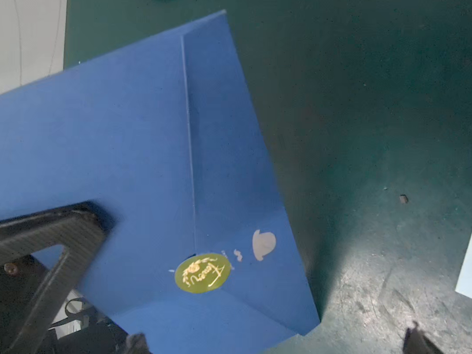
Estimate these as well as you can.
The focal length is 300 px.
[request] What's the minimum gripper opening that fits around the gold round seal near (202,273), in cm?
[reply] Just about 3.3 centimetres.
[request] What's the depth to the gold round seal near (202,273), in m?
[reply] Estimated at 0.177 metres.
